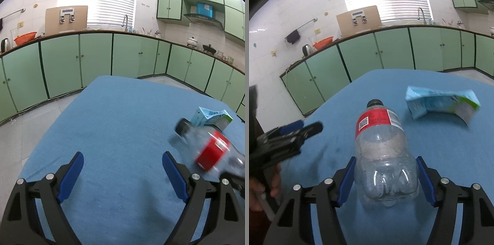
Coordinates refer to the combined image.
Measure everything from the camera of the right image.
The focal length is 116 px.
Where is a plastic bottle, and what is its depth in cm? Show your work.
Location: (381, 143)
Edge pixels: (356, 154), (409, 151)
Size in pixels = √((409 - 356)² + (154 - 151)²) = 53 px
Physical size ≈ 5.1 cm
Depth = focal length × physical size / size in pixels = 116 × 5.1 / 53 = 11.2 cm
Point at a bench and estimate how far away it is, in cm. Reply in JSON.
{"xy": [462, 160], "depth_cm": 12.2}
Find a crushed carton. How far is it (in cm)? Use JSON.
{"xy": [440, 102], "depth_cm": 16.7}
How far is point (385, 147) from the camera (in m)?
0.101
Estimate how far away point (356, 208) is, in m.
0.109
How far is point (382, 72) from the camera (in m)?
0.410
